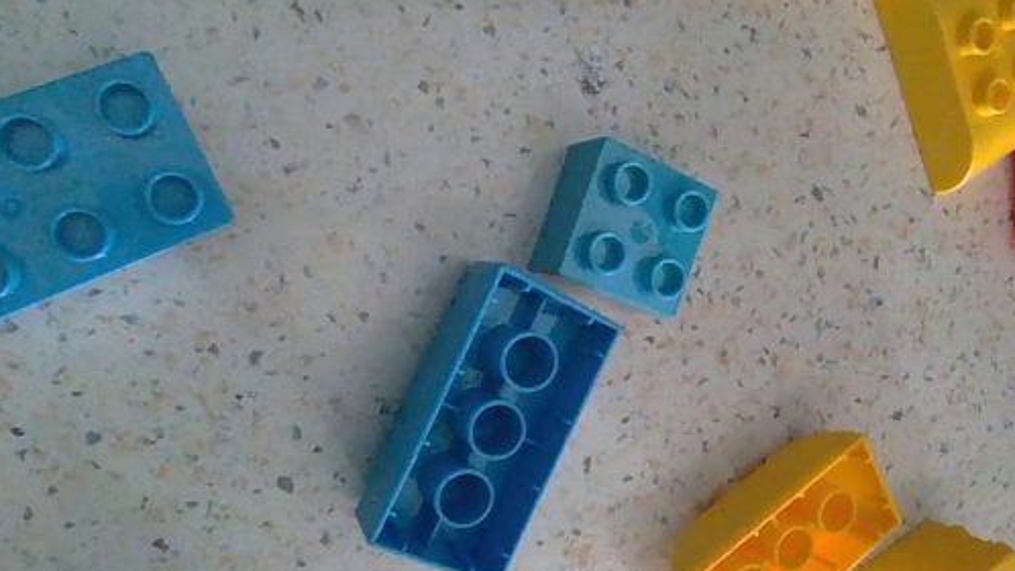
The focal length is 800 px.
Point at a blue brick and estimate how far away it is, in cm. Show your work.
Pixel: (626, 227)
Endpoints: (553, 198), (697, 249)
Size in the image = √((697 − 553)² + (249 − 198)²) = 153 px
True size ≈ 3.5 cm
Depth = focal length × true size / size in the image = 800 × 3.5 / 153 = 18.3 cm
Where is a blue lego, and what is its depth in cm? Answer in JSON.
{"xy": [68, 180], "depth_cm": 13.3}
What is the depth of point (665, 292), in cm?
17.9
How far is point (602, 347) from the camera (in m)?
0.174
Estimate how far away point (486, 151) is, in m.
0.179
